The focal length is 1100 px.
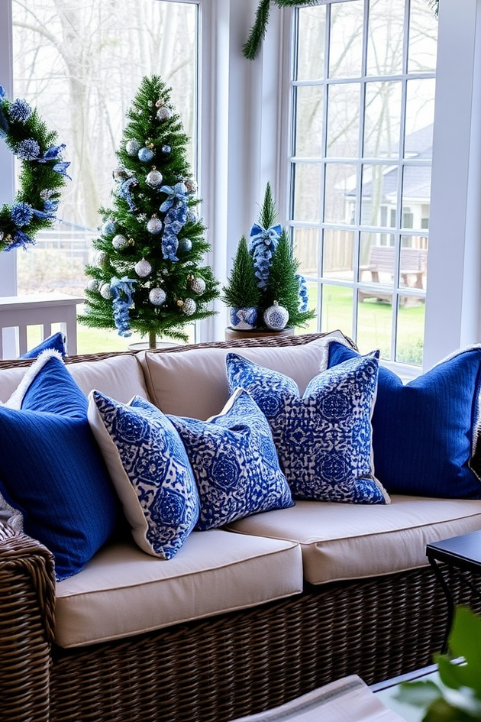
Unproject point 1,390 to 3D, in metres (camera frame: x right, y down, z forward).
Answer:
(-0.59, 0.07, 2.68)

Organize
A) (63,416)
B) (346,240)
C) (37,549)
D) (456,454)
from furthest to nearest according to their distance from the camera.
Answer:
(346,240) → (456,454) → (63,416) → (37,549)

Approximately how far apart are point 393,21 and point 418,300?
117 cm

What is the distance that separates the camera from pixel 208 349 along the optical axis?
311 centimetres

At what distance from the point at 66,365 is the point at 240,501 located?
0.59 meters

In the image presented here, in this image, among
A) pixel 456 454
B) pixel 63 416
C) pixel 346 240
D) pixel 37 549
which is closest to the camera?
pixel 37 549

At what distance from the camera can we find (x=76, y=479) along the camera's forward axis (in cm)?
237

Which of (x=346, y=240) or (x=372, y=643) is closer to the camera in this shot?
(x=372, y=643)

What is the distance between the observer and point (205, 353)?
3077mm

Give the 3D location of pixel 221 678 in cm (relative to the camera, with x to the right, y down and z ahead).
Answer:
(-4, 70, 243)

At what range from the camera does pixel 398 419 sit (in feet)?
9.82

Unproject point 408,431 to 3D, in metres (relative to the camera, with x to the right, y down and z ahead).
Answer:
(0.46, 0.19, 2.98)

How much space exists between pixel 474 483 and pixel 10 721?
145 centimetres

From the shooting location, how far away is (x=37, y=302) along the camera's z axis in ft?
13.0

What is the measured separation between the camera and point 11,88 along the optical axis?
469cm

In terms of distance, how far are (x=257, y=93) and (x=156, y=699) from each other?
140 inches

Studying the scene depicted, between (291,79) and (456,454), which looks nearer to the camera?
(456,454)

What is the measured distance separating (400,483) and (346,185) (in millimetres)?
2239

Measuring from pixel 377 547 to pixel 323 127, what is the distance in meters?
2.82

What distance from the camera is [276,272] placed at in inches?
171

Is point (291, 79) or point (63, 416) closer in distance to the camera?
point (63, 416)

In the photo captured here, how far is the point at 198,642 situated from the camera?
7.80ft

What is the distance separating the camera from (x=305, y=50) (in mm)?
5097
